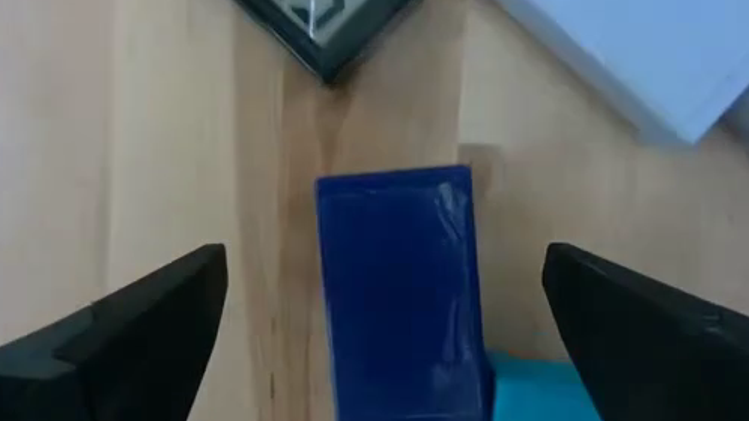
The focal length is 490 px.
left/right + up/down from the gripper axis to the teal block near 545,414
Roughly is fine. Jog 3 cm to the right and 3 cm down.
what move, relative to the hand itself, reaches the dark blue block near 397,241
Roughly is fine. Head 0 cm to the right, 1 cm up and 1 cm back.
